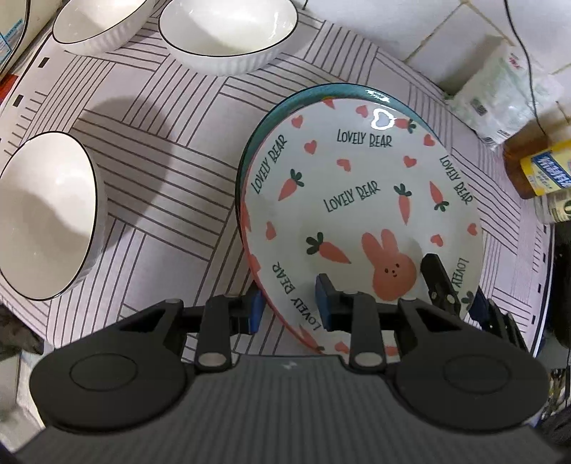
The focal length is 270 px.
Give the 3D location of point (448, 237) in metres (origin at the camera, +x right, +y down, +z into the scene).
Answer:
(0.135, 0.015, 0.194)

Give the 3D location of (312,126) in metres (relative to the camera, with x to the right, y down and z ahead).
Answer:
(0.016, -0.066, 0.178)

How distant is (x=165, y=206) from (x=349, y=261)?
0.143m

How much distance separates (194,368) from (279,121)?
0.153 m

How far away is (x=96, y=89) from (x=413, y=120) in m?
0.304

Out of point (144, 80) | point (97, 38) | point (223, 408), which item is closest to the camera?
point (223, 408)

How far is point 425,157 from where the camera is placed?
7.82 inches

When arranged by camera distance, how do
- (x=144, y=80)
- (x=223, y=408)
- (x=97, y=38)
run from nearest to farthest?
(x=223, y=408) < (x=97, y=38) < (x=144, y=80)

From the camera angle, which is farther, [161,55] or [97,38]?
[161,55]

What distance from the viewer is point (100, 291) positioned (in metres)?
0.166

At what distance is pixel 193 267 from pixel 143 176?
0.278ft

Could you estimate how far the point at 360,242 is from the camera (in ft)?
0.616

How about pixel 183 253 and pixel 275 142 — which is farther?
pixel 183 253

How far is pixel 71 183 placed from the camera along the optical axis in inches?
6.31

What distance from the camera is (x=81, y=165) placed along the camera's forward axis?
14.8 centimetres

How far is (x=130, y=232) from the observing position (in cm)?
18.0

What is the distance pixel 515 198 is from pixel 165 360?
1.503 ft

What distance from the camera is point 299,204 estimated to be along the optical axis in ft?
0.585

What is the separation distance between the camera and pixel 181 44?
0.196 m

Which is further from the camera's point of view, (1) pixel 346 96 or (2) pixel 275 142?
(1) pixel 346 96

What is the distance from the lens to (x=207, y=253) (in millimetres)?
191

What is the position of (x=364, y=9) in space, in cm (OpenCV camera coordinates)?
(8.9, -24.9, 22.9)

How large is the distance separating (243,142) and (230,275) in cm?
10.8
